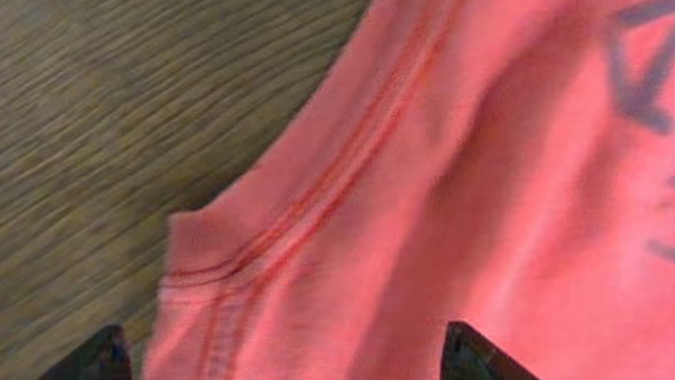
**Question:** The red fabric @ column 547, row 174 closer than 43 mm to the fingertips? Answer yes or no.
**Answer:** no

